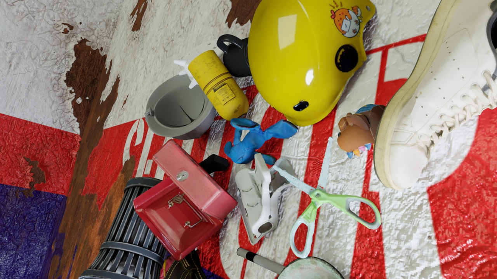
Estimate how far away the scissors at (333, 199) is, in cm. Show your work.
Edge pixels: (329, 137), (375, 229)
Physical size across the view ≈ 14.0 cm
Apparent size = √((375 - 329)² + (229 - 137)²) = 103 px
Focal length ≈ 360 px
Depth = focal length · physical size / apparent size = 360 · 14.0 / 103 = 48.9 cm
